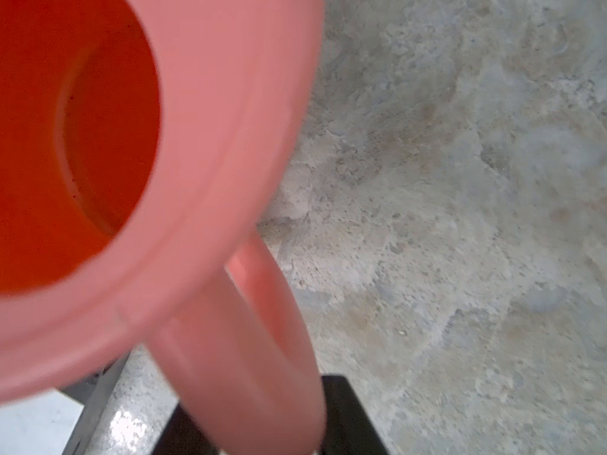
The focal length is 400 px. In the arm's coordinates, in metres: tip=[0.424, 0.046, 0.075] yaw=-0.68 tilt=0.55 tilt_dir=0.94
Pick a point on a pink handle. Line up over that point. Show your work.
Pink handle: pixel (244, 411)
Where the gripper would land: (271, 319)
Error right in the image ≈ -0.002 m
Error up in the image ≈ 0.015 m, after correcting for the viewing angle (in raw pixels, the point is below the landing spot)
Image right, in the arm's axes = (cos(yaw), sin(yaw)) = (cos(-0.68), sin(-0.68)) = (0.778, -0.629)
Image up, in the arm's axes = (-sin(yaw), cos(yaw)) = (0.629, 0.778)
Move = error right × image right + error up × image up = -0.002 × (0.778, -0.629) + 0.015 × (0.629, 0.778) = (0.008, 0.013) m
Target = tip + move = (0.424, 0.046) + (0.008, 0.013) = (0.432, 0.059) m
Length of the move = √(0.008² + 0.013²) = 0.015 m
Lined up to begin with (within 0.02 m)? 0.015 < 0.02, so yes
